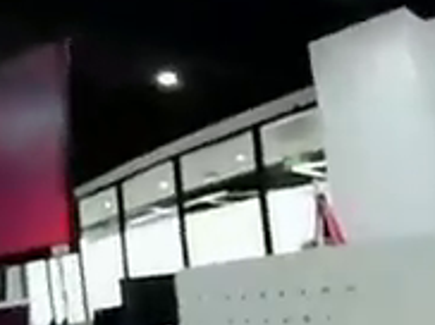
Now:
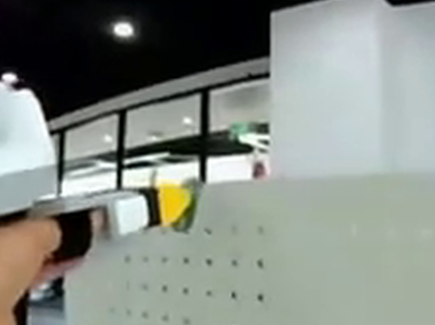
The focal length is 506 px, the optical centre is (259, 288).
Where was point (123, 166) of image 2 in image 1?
[184, 209]
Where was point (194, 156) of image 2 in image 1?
[253, 191]
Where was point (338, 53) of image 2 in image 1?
[378, 75]
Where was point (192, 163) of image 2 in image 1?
[252, 199]
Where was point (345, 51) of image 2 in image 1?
[385, 72]
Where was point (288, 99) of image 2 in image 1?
[337, 125]
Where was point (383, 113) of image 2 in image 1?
[432, 129]
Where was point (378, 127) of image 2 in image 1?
[430, 144]
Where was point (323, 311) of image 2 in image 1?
out of view
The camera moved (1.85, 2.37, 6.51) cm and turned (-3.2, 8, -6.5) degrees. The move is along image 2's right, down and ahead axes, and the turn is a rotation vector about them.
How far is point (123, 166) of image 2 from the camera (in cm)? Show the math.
In image 1: (184, 209)
Lens distortion: too large to triangulate
Estimated depth: about 471.2 cm
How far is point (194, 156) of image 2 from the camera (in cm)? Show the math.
In image 1: (253, 191)
Lens distortion: small
Corrected for the turn = (253, 191) rotated by (3.2, -8, 6.5) degrees = (194, 156)
Disparity in x = 194 - 194 = 0 px, too small to triangulate
Estimated depth: about 424.5 cm
